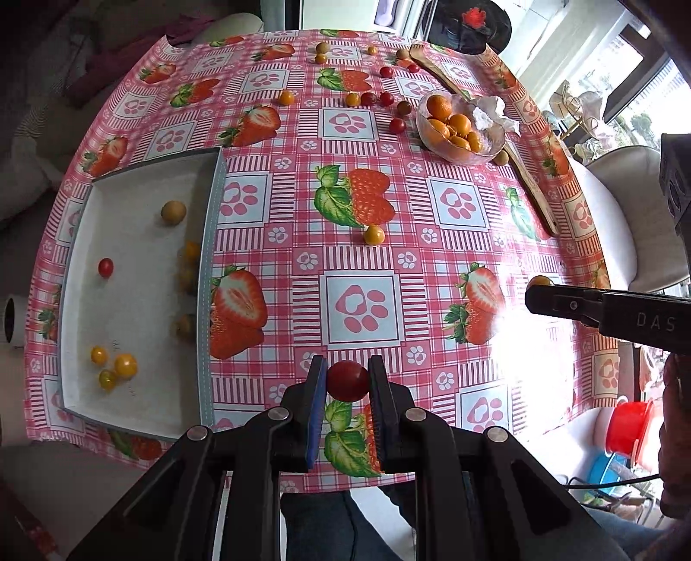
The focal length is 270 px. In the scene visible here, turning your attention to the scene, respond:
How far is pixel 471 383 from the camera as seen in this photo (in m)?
0.24

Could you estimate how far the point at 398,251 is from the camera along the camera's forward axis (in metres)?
0.26

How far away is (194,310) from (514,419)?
35.7 centimetres

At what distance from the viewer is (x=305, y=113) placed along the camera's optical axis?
0.30 metres

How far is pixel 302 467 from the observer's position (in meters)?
0.07

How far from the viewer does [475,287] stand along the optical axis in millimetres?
265

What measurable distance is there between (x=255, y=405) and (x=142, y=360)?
12.8cm

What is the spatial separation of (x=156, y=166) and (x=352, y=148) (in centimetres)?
24.1

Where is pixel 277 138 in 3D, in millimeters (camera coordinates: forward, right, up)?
(282, -87, 193)

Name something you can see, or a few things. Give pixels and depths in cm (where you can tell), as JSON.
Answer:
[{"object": "white chair", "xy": [626, 190]}, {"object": "grey tray", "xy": [214, 242], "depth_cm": 23.8}, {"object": "red cherry tomato", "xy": [348, 381], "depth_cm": 11.1}]

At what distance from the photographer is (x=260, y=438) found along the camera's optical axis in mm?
66

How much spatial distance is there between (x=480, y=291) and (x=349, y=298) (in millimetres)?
145

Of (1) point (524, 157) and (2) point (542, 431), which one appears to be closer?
(2) point (542, 431)

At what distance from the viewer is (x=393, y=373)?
0.777 ft

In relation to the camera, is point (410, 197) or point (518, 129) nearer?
point (410, 197)

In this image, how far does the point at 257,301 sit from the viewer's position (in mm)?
237

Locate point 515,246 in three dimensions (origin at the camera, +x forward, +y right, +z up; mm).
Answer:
(286, 211, 61)

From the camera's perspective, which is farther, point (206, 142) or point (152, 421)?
point (206, 142)
